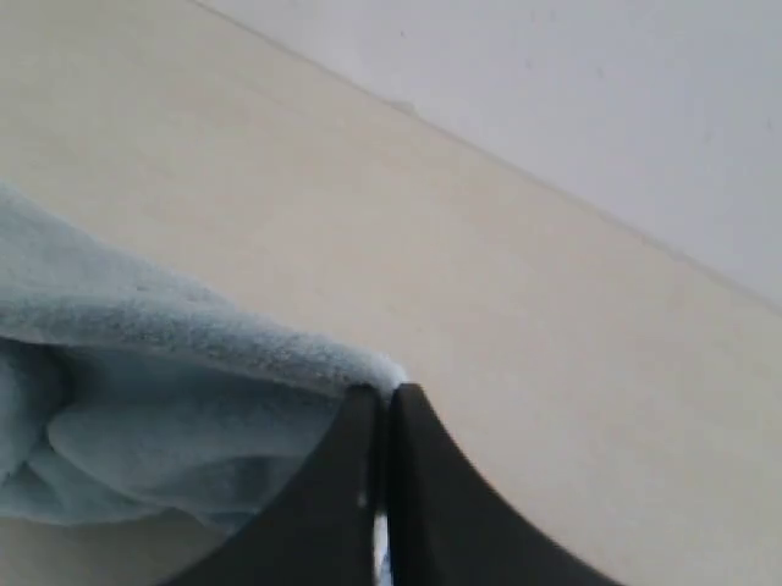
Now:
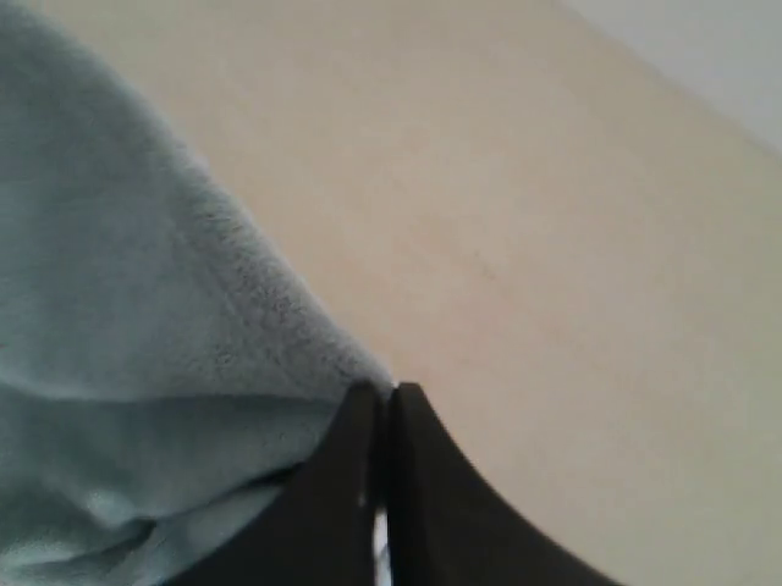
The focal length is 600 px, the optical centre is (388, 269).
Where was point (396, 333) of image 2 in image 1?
hidden
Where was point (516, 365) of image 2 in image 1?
hidden
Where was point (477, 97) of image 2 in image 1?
[344, 248]
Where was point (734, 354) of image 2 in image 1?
[650, 473]
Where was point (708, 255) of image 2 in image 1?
[598, 372]
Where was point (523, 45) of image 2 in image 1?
[382, 196]
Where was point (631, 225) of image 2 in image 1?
[517, 353]
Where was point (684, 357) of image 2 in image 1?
[601, 486]
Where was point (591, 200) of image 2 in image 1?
[474, 334]
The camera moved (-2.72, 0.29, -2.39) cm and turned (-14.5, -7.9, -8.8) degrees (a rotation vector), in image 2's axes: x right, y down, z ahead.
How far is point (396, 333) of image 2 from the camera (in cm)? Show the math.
Same point in image 1: hidden, so can't triangulate
Depth ≈ 37.8 cm
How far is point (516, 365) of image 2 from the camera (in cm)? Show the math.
Same point in image 1: hidden, so can't triangulate
Depth ≈ 37.8 cm
